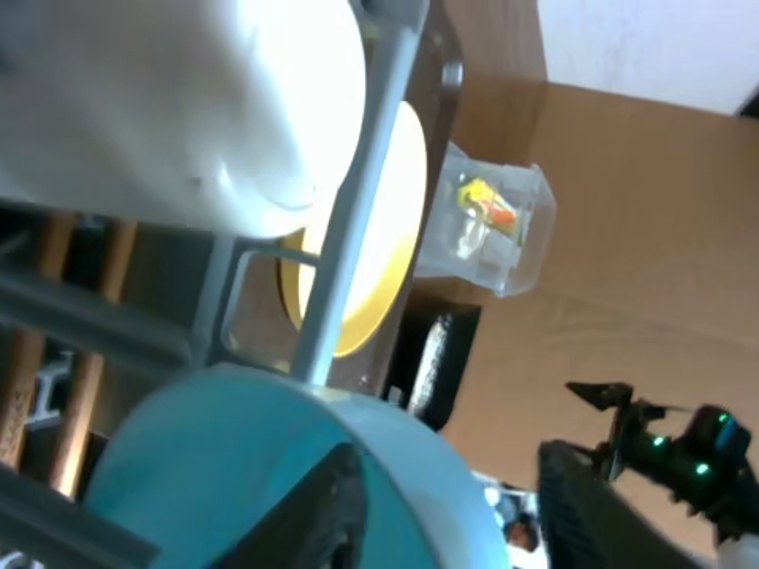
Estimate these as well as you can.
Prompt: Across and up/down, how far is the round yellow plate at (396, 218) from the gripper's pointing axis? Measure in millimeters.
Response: 40 to the left, 68 down

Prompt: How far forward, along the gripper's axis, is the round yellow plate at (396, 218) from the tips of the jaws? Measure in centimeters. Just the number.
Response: 34.3

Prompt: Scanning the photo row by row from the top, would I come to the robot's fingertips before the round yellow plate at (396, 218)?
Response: no

